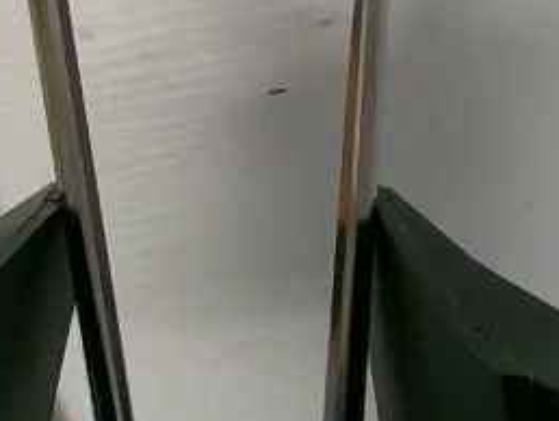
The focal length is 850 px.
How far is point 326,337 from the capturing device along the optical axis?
25.6 cm

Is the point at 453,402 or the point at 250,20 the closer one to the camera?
the point at 453,402

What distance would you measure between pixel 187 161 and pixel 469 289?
0.478 feet

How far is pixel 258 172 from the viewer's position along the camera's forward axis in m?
0.23

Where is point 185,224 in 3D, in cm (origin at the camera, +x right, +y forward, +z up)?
(-2.7, 24.3, -0.4)

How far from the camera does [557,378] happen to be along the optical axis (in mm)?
72

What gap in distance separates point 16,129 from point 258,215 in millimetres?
72

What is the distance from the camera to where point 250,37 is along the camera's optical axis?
0.22 m

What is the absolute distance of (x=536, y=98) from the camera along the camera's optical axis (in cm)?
22.3

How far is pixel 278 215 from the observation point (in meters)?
0.24

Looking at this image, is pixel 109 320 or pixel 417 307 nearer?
pixel 417 307

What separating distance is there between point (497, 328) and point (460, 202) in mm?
152

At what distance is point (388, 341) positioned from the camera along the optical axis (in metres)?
0.12

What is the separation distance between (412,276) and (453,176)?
134 mm

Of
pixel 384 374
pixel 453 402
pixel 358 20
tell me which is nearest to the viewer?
pixel 453 402

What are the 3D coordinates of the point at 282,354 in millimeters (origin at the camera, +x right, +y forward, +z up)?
(1, 258, -42)

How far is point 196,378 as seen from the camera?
26.3 centimetres

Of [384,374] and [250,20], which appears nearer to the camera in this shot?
[384,374]

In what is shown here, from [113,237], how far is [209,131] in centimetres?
4.3

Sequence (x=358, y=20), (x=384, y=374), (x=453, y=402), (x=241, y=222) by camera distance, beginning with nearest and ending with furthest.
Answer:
(x=453, y=402)
(x=384, y=374)
(x=358, y=20)
(x=241, y=222)

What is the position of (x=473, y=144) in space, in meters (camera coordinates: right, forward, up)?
(0.052, 0.229, 0.018)

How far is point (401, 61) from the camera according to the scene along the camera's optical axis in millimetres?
221

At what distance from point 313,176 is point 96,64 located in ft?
0.22
